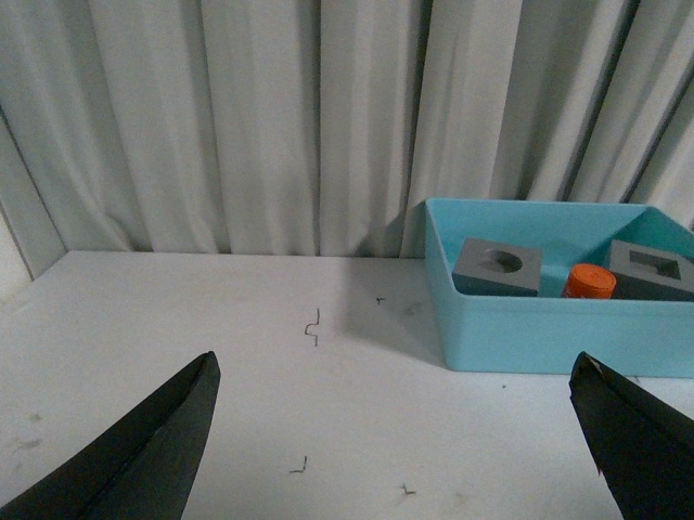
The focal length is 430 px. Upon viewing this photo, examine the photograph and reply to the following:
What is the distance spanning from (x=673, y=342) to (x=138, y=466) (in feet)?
1.65

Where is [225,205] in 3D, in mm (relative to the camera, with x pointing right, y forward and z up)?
(-171, 608, 86)

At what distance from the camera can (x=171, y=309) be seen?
1.788 ft

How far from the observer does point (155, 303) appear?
55.5 centimetres

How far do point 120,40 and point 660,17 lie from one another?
600 millimetres

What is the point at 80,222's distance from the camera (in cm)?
63.0

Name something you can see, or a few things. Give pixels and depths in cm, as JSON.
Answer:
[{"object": "blue box", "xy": [510, 337], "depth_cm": 42.3}, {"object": "round-recess cube", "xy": [498, 268], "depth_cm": 49.2}]

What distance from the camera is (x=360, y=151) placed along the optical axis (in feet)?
1.82

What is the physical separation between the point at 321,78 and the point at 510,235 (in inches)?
13.13

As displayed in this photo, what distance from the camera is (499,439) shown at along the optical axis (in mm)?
388

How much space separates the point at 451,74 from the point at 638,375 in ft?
1.27

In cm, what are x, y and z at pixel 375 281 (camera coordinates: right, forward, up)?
(4.0, 60.3, -2.0)

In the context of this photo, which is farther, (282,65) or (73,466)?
(282,65)

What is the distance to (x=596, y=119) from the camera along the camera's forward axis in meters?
0.56

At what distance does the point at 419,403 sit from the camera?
0.42 metres

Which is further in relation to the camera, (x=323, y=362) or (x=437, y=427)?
(x=323, y=362)

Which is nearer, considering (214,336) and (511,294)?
(511,294)

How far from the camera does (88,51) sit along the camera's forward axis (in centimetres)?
50.7
